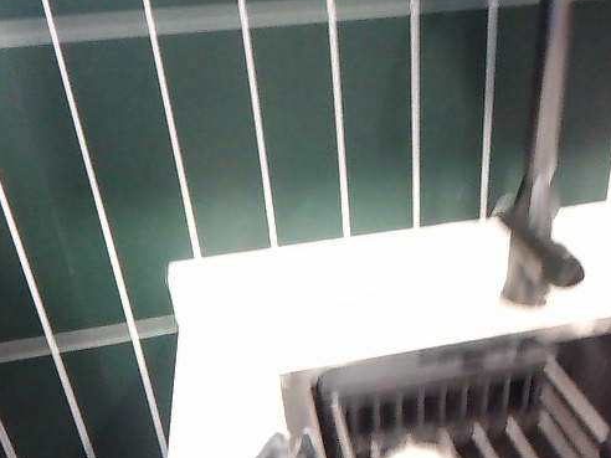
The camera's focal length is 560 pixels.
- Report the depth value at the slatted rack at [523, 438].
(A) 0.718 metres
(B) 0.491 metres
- B
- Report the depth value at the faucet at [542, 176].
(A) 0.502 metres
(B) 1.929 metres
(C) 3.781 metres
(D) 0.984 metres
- A
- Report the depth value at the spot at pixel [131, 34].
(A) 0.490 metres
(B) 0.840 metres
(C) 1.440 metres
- A
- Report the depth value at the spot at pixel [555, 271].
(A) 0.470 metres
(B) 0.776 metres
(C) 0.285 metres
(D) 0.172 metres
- A
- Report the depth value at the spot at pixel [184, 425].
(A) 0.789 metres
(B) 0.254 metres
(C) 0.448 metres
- C
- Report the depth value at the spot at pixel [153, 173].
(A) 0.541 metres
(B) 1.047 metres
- A
